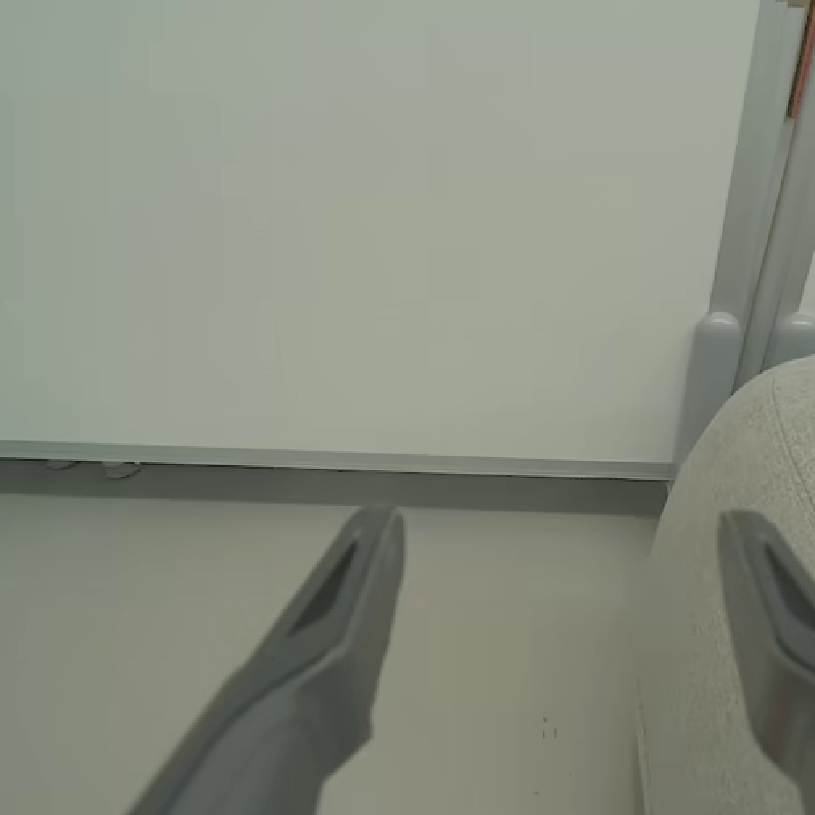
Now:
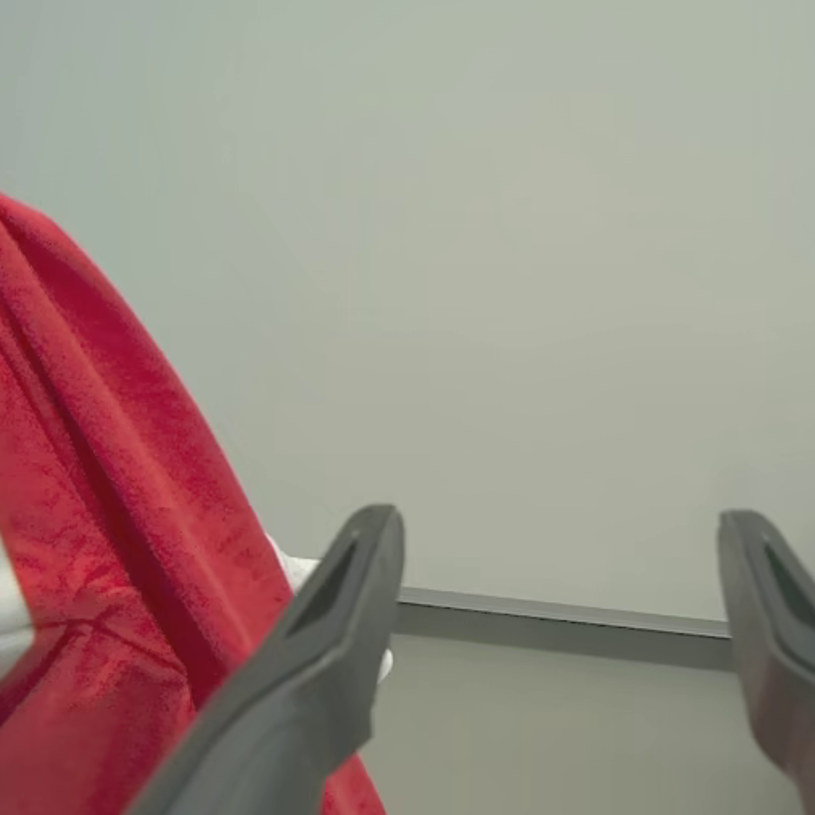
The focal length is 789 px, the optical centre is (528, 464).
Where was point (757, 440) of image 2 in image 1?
[594, 254]
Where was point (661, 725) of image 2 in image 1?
[510, 570]
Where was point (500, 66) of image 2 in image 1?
out of view
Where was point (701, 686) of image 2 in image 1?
[553, 528]
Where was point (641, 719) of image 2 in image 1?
[490, 565]
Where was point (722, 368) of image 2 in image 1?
[550, 169]
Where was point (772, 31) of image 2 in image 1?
out of view
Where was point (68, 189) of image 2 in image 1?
out of view
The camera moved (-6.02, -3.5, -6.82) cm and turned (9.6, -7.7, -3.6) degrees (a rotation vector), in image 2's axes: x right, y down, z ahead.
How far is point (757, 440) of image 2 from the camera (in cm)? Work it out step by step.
In image 1: (594, 254)
Lens distortion: small
Without the rotation = (594, 254) rotated by (-9.6, 7.7, 3.6) degrees = (708, 396)
Parallax in x = 708 - 757 = -49 px
Pixels from centre = 708 - 528 = 180 px
Depth = (focal length * move right - pixels from centre * move ahead) / parallax = (789 * (-6.02) - 180 * (-6.82)) / (-49) = (-4749.78 - (-1227.6)) / (-49) = -3522.18 / (-49) = 71.9 cm
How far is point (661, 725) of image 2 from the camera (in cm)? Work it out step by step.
In image 1: (510, 570)
Lens distortion: small
Without the rotation = (510, 570) rotated by (-9.6, 7.7, 3.6) degrees = (607, 712)
Parallax in x = 607 - 661 = -54 px
Pixels from centre = 607 - 528 = 79 px
Depth = (focal length * move right - pixels from centre * move ahead) / parallax = (789 * (-6.02) - 79 * (-6.82)) / (-54) = (-4749.78 - (-538.78)) / (-54) = -4211 / (-54) = 78.0 cm
